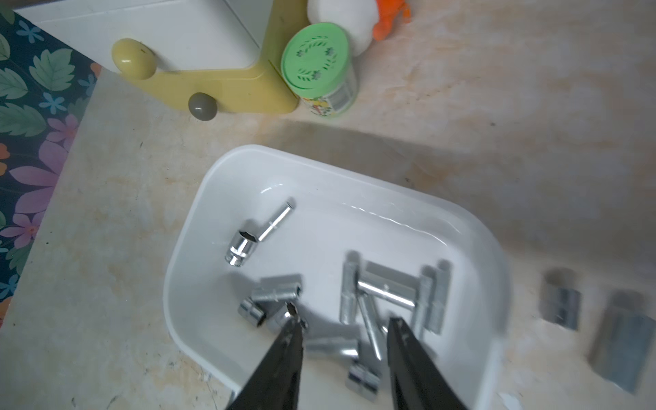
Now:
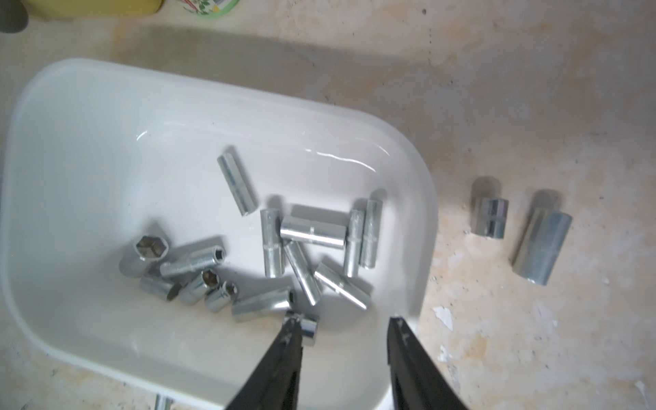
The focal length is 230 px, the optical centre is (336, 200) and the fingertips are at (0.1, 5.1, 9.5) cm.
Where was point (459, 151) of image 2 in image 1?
[526, 238]
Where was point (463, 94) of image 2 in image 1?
[530, 190]
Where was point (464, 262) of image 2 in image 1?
[534, 349]
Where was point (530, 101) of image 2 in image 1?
[598, 204]
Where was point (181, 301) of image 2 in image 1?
[269, 329]
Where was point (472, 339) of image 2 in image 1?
out of view
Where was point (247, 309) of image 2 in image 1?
[318, 348]
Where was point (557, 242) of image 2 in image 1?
[641, 347]
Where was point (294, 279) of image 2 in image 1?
[363, 329]
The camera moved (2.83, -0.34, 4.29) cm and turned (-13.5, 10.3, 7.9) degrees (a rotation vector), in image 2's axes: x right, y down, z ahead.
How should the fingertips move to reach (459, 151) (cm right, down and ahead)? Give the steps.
In image 1: (526, 238)
Lens distortion: small, but non-square pixels can throw off triangulation
Estimated depth ≈ 16.8 cm
Right of the camera ≈ 8.9 cm
Down from the camera ≈ -3.3 cm
Offset = (right, down, depth) − fingertips = (8.9, -3.3, 16.8) − (0.1, 5.1, 9.5) = (8.8, -8.4, 7.3) cm
Between the fingers? no
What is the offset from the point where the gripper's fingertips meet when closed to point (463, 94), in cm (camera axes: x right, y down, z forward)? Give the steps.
In image 1: (530, 190)
Lens distortion: small, but non-square pixels can throw off triangulation
Estimated depth ≈ 16.6 cm
Right of the camera ≈ 9.1 cm
Down from the camera ≈ -7.2 cm
Offset = (right, down, depth) − fingertips = (9.1, -7.2, 16.6) − (0.1, 5.1, 9.5) = (9.0, -12.3, 7.1) cm
Between the fingers? no
